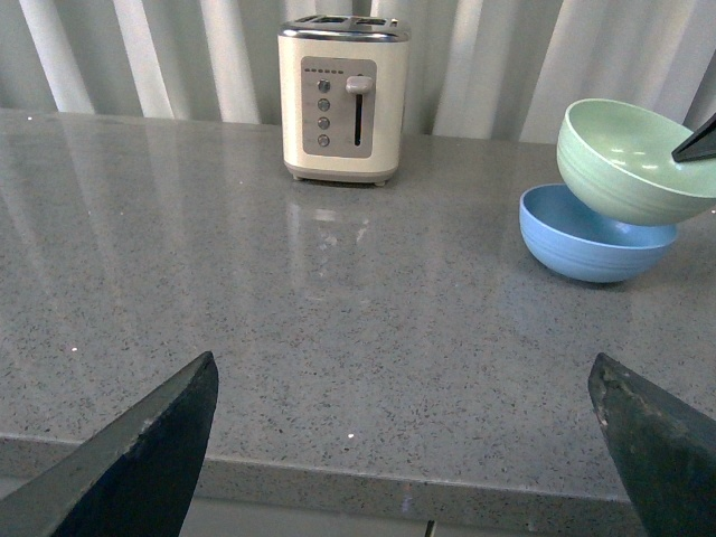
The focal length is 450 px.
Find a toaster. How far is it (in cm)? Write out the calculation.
Position in the image: (340, 101)
Edge pixels: (281, 94), (403, 103)
Size in the image = sqrt((403 - 281)^2 + (103 - 94)^2) = 122 px
Real size: about 14.1 cm
Depth = focal length * real size / size in the image = 450 * 14.1 / 122 = 52.0 cm
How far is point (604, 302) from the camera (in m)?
0.38
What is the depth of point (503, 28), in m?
0.69
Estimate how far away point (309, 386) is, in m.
0.29
